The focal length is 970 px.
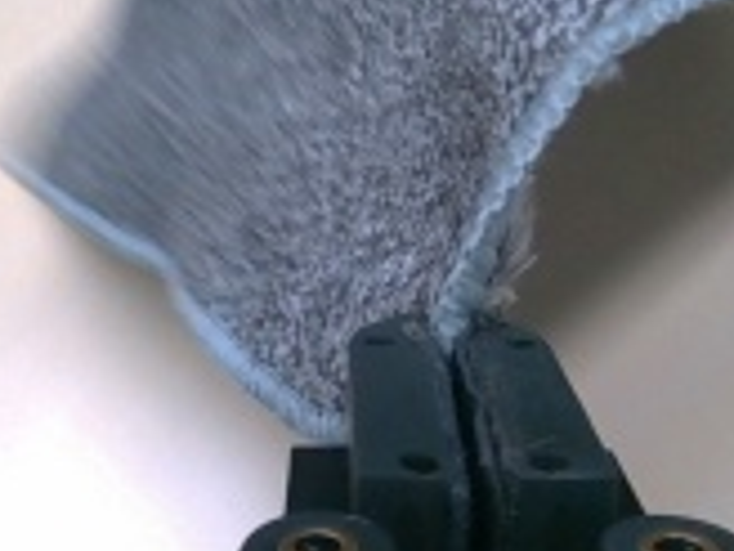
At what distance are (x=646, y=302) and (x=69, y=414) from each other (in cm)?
16.1

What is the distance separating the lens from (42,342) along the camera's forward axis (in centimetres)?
28.3

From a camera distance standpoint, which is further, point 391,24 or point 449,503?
point 391,24

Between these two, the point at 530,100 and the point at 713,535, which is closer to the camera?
the point at 713,535

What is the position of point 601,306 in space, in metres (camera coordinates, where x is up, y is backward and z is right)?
(-0.009, -0.262, 0.063)

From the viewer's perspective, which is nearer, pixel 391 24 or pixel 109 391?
pixel 391 24

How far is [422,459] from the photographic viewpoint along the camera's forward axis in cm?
8.5

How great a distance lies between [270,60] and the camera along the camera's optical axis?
235 millimetres

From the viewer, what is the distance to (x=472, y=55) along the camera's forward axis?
17.8 centimetres

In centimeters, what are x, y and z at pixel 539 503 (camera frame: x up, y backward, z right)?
(-1.9, -7.9, 1.4)

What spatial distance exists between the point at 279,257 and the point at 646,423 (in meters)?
0.10

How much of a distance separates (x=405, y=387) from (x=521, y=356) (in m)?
0.02

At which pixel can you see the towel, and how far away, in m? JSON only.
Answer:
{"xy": [418, 82], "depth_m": 0.197}

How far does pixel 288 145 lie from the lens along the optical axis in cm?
21.8

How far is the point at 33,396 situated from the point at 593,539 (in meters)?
0.22

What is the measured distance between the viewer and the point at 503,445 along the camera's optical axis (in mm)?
85

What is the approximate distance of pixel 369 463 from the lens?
0.08 meters

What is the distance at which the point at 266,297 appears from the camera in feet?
0.66
